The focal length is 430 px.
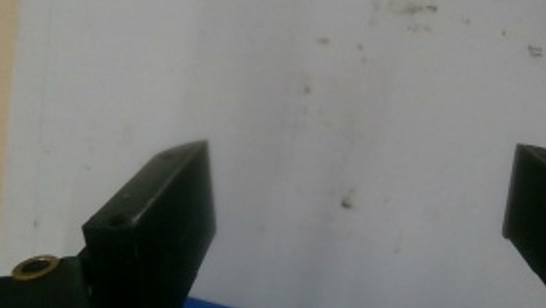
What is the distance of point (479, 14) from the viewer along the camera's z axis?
0.241m

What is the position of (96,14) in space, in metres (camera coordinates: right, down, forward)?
(-0.118, -0.093, 0.301)

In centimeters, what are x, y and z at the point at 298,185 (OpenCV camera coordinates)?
(1.7, 2.0, 27.4)

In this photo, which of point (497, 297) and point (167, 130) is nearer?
point (497, 297)

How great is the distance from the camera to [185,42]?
28.6 centimetres

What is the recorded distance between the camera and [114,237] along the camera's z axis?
71 millimetres

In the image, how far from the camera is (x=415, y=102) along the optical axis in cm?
25.3

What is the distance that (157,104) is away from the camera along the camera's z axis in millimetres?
294

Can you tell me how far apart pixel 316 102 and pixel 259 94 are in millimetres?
37

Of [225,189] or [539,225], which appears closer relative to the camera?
[539,225]

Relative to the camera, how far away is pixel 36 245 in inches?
12.83

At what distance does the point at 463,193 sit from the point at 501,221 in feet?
0.092

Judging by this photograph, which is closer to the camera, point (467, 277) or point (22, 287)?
point (22, 287)

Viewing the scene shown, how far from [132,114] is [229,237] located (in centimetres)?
10.5

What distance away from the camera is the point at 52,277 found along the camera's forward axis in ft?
0.227

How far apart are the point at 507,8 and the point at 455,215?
0.412 ft

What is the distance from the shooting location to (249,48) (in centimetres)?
27.6
